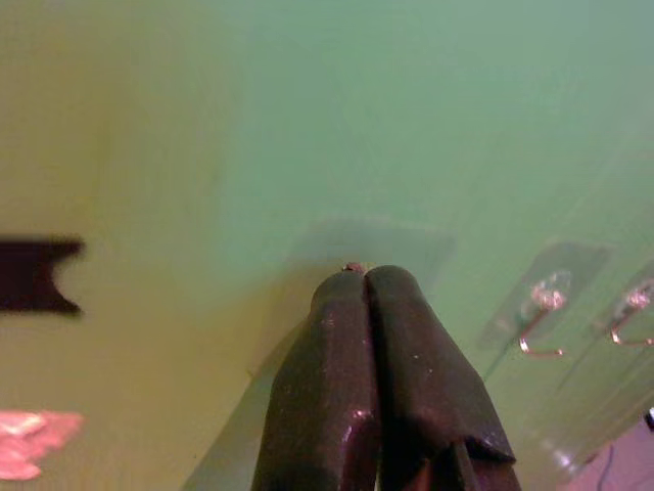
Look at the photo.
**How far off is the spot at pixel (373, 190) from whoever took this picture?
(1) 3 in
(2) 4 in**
2

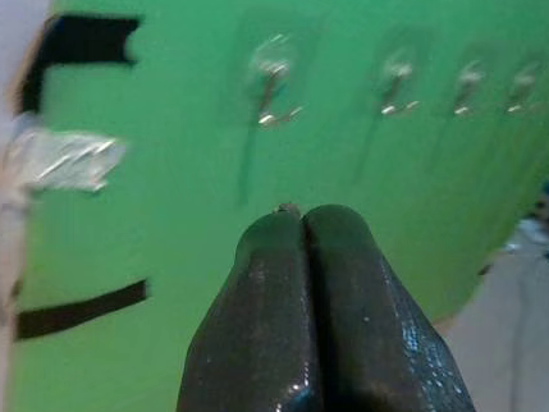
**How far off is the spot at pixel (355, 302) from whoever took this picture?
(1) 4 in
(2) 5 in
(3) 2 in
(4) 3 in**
4

